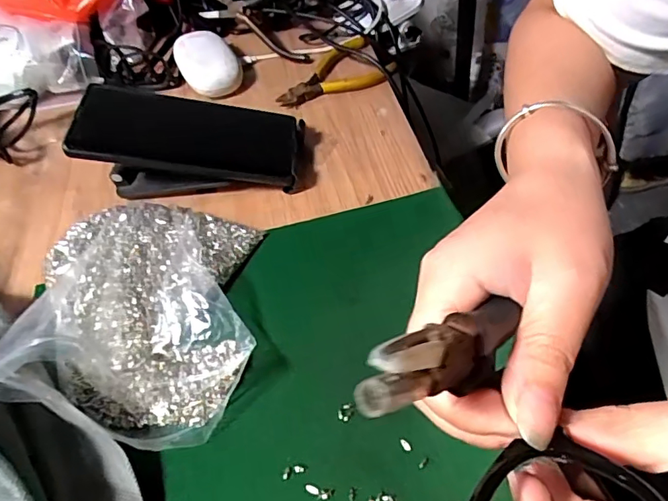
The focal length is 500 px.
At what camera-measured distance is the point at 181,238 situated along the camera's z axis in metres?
0.360

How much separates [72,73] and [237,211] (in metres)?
0.254

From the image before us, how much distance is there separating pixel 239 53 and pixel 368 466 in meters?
0.426

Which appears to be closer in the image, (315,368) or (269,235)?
(315,368)

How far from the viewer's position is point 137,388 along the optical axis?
319 mm

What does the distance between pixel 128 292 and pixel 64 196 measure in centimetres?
15.9

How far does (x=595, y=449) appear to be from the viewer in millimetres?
157

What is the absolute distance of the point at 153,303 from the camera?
0.337m

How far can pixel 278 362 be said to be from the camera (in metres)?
0.325

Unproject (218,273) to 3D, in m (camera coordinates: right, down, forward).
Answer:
(-0.078, 0.015, 0.352)

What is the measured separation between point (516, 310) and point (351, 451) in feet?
0.514

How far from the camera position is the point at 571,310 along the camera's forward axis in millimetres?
158

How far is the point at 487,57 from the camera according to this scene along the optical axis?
1319 mm

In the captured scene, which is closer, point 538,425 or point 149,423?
point 538,425

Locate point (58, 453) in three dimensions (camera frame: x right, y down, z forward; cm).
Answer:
(-14.2, 10.4, 28.4)

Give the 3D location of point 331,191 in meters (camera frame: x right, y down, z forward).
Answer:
(-0.002, -0.049, 0.403)

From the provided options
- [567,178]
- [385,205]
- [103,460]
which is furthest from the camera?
[385,205]

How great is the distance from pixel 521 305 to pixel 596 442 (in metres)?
0.046

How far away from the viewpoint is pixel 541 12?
29.9 centimetres

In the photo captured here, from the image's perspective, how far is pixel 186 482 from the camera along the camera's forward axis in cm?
29.3

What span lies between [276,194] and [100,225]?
0.415ft

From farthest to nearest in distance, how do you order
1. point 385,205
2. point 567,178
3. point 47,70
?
point 47,70, point 385,205, point 567,178

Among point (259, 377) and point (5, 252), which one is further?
point (5, 252)
